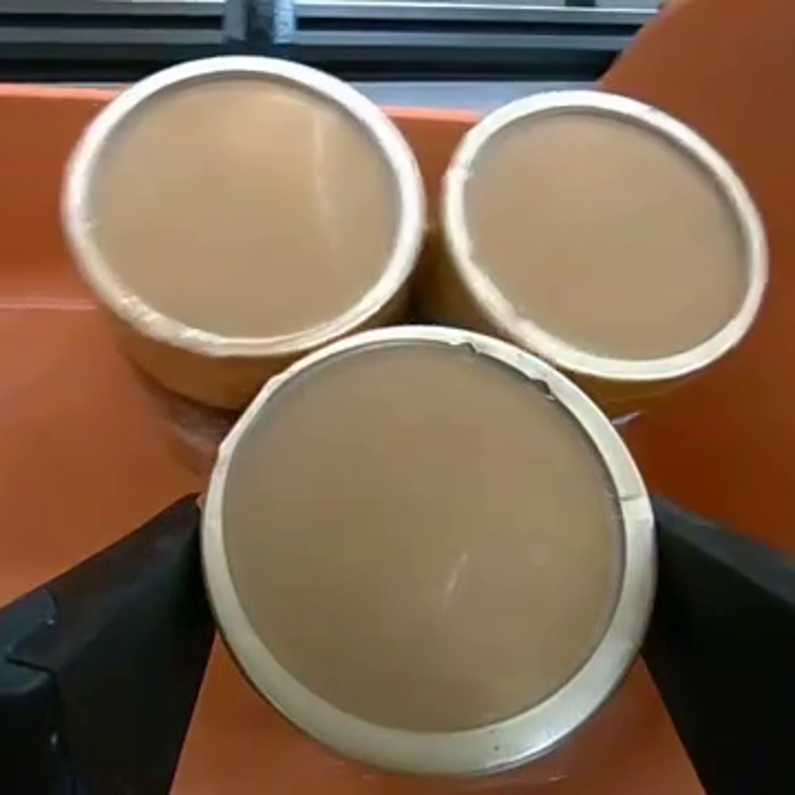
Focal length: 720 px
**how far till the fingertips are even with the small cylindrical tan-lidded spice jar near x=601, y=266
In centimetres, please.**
2.6 centimetres

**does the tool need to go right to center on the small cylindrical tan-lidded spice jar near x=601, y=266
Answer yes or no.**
yes

